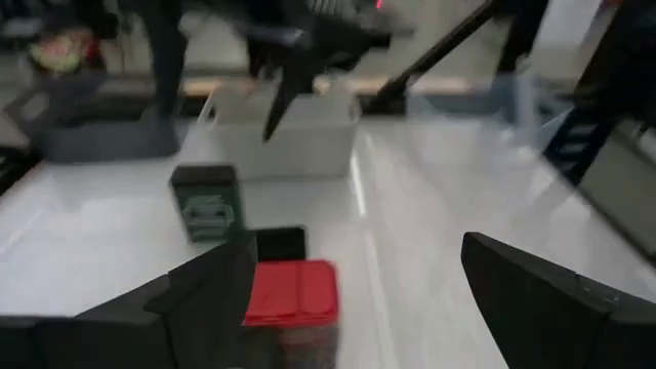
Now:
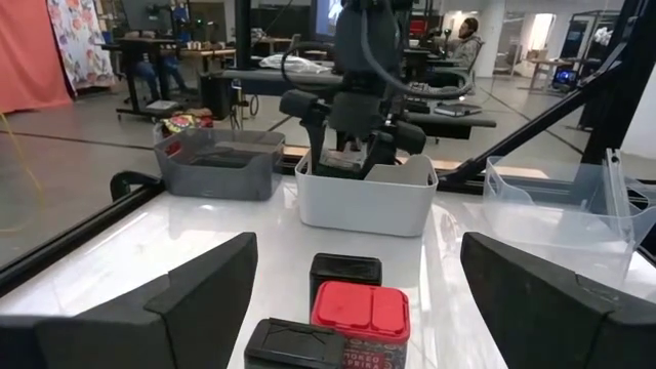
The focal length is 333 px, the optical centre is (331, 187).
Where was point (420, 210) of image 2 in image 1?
[346, 147]
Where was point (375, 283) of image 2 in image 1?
[301, 257]
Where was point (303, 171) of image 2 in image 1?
[211, 117]
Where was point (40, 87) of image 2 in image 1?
out of view
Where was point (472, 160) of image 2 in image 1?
[393, 80]
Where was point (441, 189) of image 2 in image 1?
[364, 113]
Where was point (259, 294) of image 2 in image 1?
hidden
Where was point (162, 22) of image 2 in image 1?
out of view
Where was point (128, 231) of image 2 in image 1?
[2, 222]
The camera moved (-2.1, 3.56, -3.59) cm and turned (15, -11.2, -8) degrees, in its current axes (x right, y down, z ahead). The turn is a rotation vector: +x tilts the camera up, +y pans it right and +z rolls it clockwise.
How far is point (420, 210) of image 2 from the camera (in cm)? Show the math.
Match in image 1: (346, 147)
Lens distortion: small
With the camera's turn undone = (346, 147) rotated by (-15, 11.2, 8) degrees = (412, 242)
Disparity in y = 242 - 210 = 32 px
Pixels from centre = 242 - 187 = 55 px
Depth = (focal length × move down - pixels from centre × move ahead) / disparity = (333 × 3.56 - 55 × (-3.59)) / 32 = (1185.48 - (-197.45)) / 32 = 1382.93 / 32 = 43.2 cm
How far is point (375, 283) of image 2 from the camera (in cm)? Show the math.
Match in image 1: (301, 257)
Lens distortion: small
With the camera's turn undone = (301, 257) rotated by (-15, 11.2, 8) degrees = (350, 355)
Disparity in y = 355 - 283 = 72 px
Pixels from centre = 355 - 187 = 168 px
Depth = (focal length × move down - pixels from centre × move ahead) / disparity = (333 × 3.56 - 168 × (-3.59)) / 72 = (1185.48 - (-603.12)) / 72 = 1788.6 / 72 = 24.8 cm
